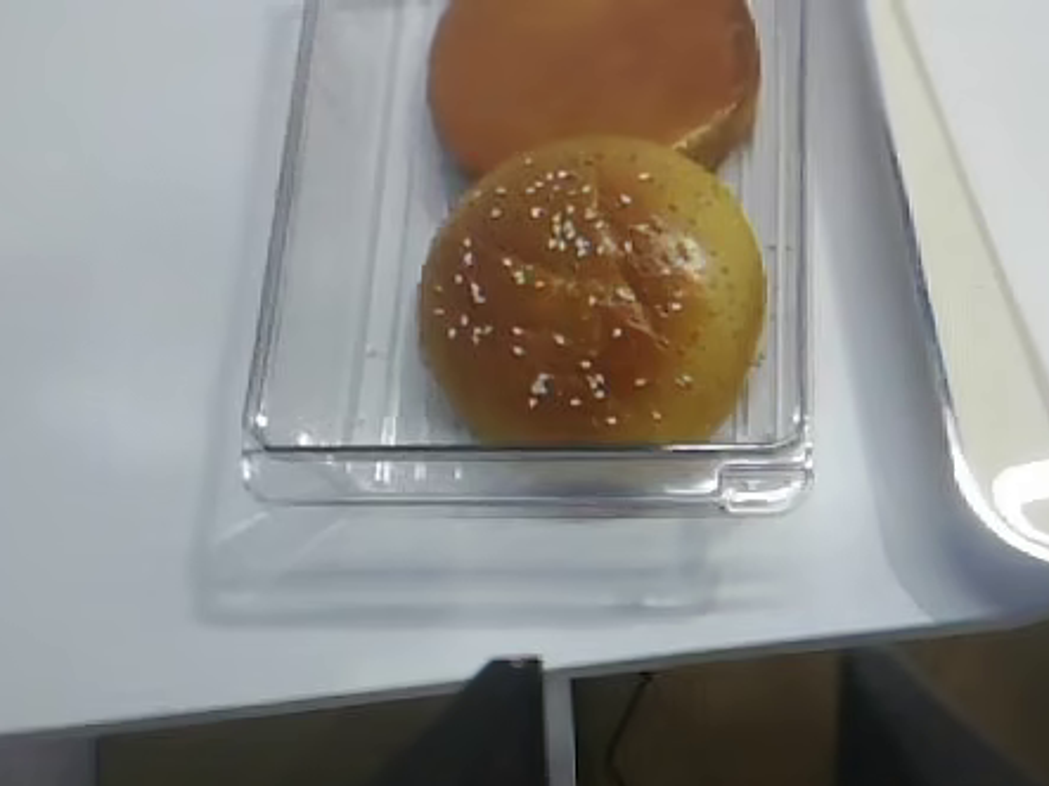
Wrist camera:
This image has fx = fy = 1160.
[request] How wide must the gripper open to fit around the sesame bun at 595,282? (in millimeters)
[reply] 88 millimeters.
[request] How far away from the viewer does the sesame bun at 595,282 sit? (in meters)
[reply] 0.284 meters.
